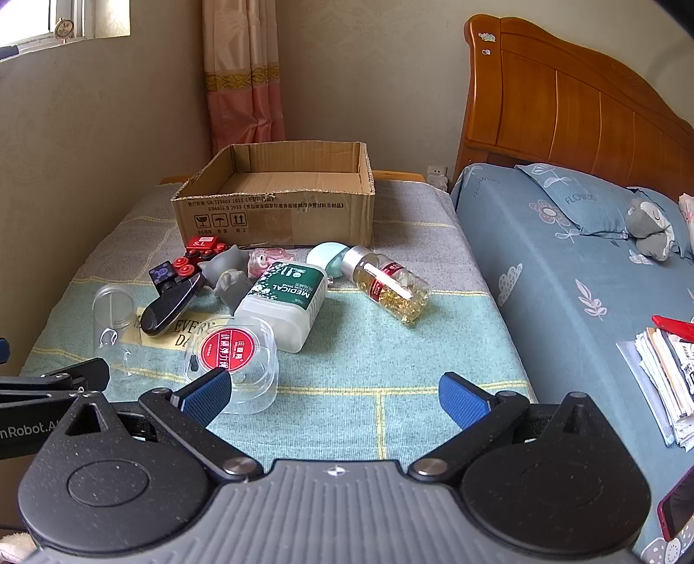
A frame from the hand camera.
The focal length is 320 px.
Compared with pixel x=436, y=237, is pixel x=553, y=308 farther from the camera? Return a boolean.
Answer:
true
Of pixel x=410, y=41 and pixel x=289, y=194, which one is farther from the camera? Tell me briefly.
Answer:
For pixel x=289, y=194 versus pixel x=410, y=41, the deeper object is pixel x=410, y=41.
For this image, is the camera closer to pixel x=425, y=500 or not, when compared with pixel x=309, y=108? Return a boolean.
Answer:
true
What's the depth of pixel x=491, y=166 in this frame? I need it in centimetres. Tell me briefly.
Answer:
Pixel x=491, y=166 appears at a camera distance of 100.9 centimetres.
